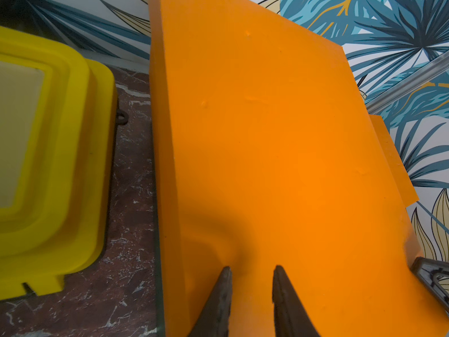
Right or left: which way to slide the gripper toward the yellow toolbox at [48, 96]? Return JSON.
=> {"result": "left"}
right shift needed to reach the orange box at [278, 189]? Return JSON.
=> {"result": true}
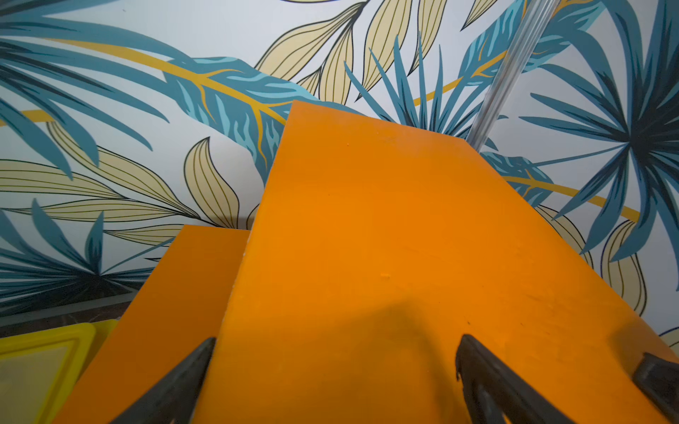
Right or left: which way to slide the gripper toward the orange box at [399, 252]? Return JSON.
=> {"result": "right"}
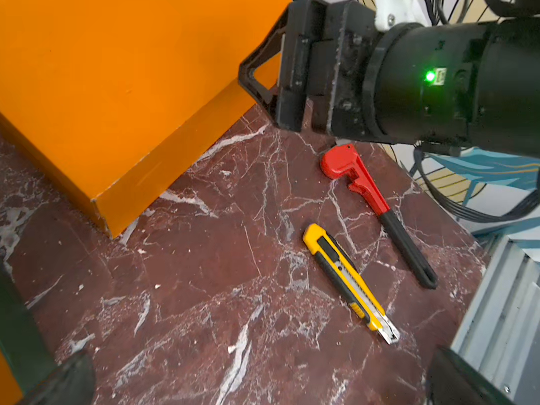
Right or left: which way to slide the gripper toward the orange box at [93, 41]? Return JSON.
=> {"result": "left"}
